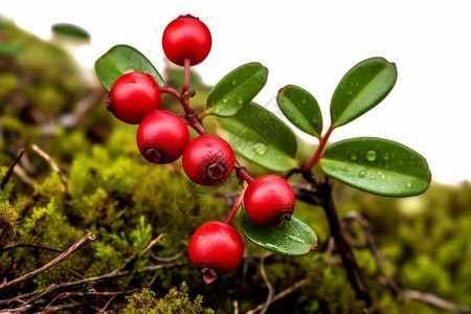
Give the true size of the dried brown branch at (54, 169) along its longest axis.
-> 1.1 cm.
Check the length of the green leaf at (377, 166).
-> 1.7 cm.
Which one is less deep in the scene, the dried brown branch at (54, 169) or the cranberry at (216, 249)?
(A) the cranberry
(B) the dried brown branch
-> (A)
